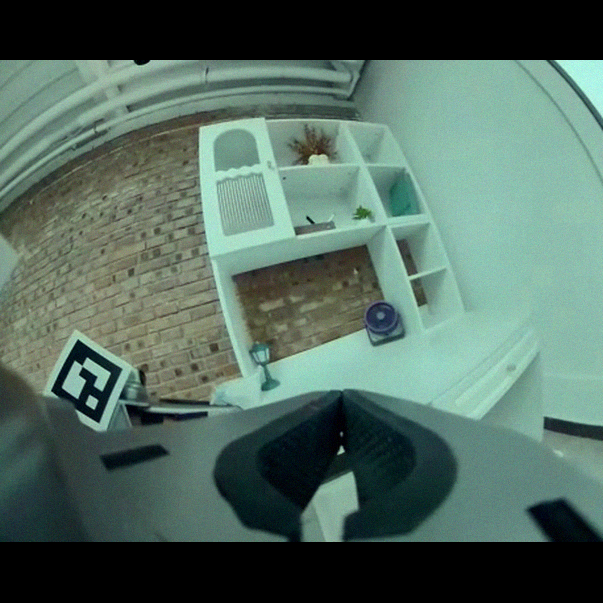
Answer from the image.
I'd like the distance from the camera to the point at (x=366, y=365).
Looks like 670 mm.
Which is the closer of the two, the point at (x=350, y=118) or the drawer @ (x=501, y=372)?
The nearer one is the drawer @ (x=501, y=372).
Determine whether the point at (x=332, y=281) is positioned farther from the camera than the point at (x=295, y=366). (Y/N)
Y
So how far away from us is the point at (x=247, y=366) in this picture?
Approximately 667 mm.
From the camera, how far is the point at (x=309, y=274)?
Estimated at 998 mm.
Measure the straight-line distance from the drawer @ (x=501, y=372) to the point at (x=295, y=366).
Straight line: 749 mm.
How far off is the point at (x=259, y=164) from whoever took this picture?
The depth is 694 mm.
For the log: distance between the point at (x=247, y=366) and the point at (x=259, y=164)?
It's about 746 mm.
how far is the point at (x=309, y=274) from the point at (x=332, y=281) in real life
Best guess: 130 mm.
